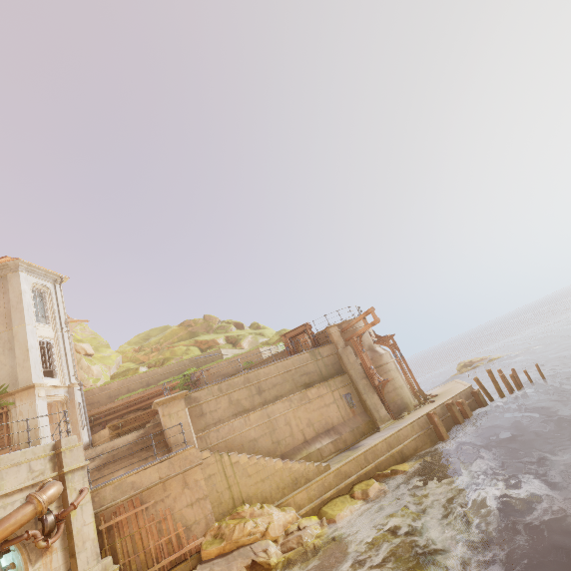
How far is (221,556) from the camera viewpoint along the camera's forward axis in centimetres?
1134

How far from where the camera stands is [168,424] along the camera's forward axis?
15.1 m

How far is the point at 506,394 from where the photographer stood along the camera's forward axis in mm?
24797

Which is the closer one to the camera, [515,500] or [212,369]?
[515,500]

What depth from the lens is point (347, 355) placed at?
2104 centimetres

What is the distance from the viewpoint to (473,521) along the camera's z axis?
9.30 metres

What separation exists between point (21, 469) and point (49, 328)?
14556 mm

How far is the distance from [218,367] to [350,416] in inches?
430

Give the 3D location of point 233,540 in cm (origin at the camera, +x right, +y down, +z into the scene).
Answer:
(-189, 930, 1160)

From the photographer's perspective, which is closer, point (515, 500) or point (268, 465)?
point (515, 500)

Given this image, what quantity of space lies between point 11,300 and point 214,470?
17341mm

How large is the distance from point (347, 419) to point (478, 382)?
352 inches

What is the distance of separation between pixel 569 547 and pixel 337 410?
12.3 meters

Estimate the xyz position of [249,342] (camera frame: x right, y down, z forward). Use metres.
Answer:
(-4.00, 6.52, 35.44)

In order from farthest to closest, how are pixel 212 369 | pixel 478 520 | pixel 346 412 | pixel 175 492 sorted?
1. pixel 212 369
2. pixel 346 412
3. pixel 175 492
4. pixel 478 520

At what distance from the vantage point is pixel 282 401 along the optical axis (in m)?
18.1

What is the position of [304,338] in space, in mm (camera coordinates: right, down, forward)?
(1364, 3796, 22053)

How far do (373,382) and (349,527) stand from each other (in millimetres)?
9026

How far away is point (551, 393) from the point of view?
19240 millimetres

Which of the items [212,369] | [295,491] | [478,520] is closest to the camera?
[478,520]

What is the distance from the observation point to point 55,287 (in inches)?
930

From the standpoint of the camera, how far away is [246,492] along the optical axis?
13014mm

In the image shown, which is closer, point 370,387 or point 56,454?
point 56,454
